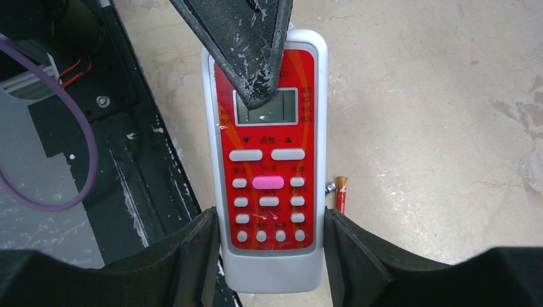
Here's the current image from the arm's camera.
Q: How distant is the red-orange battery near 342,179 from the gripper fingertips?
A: Distance is 0.173 m.
